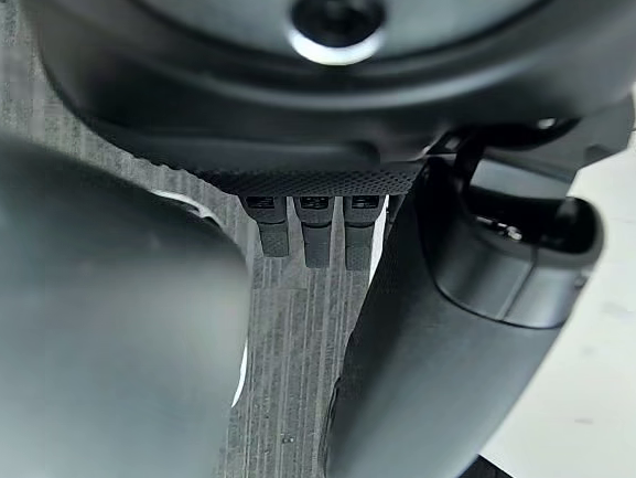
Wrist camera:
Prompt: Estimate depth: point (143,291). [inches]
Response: The distance from the camera to point (143,291) is 3.3 inches.

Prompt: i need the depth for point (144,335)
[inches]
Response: From where the picture was taken, point (144,335) is about 3.3 inches away.

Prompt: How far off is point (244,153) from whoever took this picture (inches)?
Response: In camera coordinates, point (244,153) has a depth of 2.7 inches.

